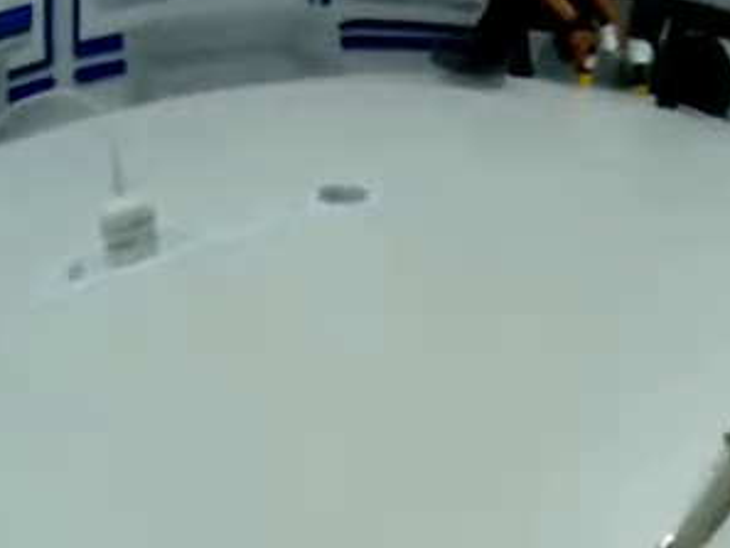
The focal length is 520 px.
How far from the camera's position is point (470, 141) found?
594 mm

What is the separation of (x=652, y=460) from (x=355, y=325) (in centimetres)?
15.6

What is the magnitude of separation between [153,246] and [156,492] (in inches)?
7.48

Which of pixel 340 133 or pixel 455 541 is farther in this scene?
pixel 340 133

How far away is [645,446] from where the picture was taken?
191 millimetres

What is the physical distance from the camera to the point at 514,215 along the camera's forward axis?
0.401 metres

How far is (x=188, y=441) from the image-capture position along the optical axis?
19.4 cm

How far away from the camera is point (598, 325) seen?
26.9 centimetres

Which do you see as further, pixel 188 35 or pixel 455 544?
pixel 188 35

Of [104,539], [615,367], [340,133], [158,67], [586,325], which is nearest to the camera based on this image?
[104,539]

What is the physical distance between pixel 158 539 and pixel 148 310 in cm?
14.6

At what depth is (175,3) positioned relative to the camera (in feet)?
5.536

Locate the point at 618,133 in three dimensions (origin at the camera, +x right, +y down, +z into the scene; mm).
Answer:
(401, -247, 770)

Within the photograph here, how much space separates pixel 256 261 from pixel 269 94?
1.953 feet

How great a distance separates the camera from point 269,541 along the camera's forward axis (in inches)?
6.14

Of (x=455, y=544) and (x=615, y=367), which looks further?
(x=615, y=367)

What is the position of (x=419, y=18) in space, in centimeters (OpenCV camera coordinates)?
(19.9, -123.1, 228.4)

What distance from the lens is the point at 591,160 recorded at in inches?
22.73

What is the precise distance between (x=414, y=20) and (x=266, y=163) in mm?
2119

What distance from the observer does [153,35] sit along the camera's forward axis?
0.793 metres

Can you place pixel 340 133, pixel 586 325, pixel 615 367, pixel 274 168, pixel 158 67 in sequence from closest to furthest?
pixel 615 367
pixel 586 325
pixel 274 168
pixel 340 133
pixel 158 67

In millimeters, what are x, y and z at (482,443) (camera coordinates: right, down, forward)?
(46, 67, 195)

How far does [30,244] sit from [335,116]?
1.387ft
